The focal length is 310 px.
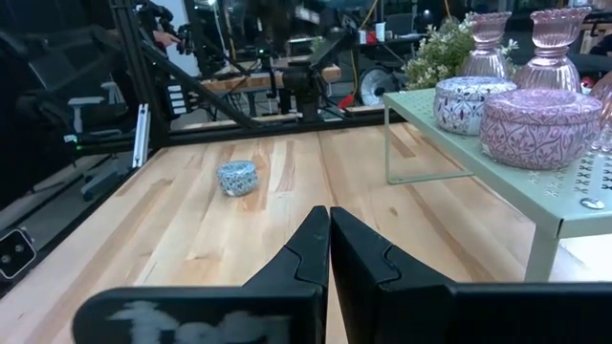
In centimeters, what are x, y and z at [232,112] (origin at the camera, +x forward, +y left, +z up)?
(72.0, 16.4, 13.5)

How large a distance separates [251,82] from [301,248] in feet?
5.667

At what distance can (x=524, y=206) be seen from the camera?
6.87 inches

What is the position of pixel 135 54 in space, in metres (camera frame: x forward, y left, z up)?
(0.650, 0.355, 0.243)

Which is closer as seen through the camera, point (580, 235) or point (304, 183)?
point (580, 235)

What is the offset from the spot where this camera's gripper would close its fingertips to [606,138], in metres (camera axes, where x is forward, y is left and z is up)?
(0.107, -0.201, 0.041)

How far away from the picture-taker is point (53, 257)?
1.261ft

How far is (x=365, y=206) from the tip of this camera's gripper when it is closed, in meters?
0.331

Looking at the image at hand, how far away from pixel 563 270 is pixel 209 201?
441 mm

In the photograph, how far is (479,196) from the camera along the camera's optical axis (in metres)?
0.427

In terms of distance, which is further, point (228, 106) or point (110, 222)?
point (228, 106)

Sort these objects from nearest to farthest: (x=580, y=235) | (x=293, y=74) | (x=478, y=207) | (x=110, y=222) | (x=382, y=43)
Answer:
(x=580, y=235)
(x=478, y=207)
(x=110, y=222)
(x=293, y=74)
(x=382, y=43)

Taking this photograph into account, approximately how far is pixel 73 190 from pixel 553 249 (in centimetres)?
324.6

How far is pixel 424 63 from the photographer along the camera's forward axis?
1.789 ft

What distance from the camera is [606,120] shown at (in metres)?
0.221

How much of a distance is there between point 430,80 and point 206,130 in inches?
20.80

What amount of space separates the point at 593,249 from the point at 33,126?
101.1cm

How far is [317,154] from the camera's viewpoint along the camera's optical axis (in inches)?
24.10

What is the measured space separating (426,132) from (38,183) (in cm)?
348.9

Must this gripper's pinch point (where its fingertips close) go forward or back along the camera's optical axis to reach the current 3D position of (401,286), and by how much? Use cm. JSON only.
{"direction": "back", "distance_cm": 5.2}

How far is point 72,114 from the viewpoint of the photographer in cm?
73.0

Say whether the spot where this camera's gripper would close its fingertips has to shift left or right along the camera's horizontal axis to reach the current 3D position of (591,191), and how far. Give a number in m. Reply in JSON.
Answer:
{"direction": "right", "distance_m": 0.147}

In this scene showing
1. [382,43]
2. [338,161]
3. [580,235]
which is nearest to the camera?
[580,235]

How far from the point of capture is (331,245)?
0.306ft

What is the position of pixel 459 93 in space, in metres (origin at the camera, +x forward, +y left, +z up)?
(0.250, -0.126, 0.063)

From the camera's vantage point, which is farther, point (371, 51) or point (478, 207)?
point (371, 51)

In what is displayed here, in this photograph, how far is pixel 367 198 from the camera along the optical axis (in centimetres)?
44.7
